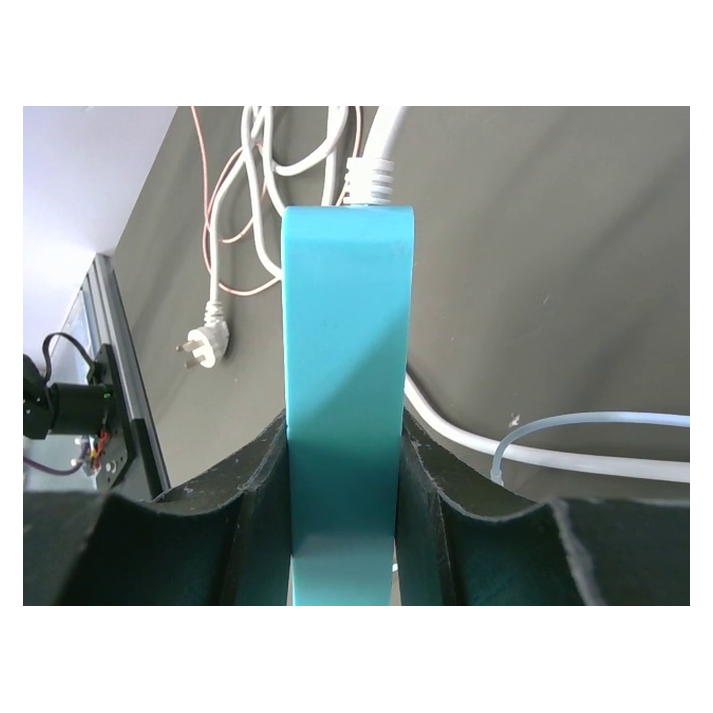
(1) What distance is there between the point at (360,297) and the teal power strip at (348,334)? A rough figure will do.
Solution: approx. 1 cm
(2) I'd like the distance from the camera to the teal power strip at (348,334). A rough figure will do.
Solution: approx. 10 cm
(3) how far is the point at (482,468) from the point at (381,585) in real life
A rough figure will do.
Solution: approx. 10 cm
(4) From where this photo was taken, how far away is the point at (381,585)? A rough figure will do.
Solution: approx. 12 cm
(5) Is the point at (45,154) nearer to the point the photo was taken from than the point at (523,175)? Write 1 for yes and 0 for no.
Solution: 0
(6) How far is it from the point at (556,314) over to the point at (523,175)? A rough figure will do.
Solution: approx. 8 cm
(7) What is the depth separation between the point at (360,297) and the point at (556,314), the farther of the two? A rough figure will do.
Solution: approx. 9 cm
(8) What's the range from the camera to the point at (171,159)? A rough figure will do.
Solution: approx. 53 cm
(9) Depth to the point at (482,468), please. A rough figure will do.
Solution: approx. 20 cm
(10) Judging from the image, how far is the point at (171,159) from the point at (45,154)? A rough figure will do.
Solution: approx. 20 cm
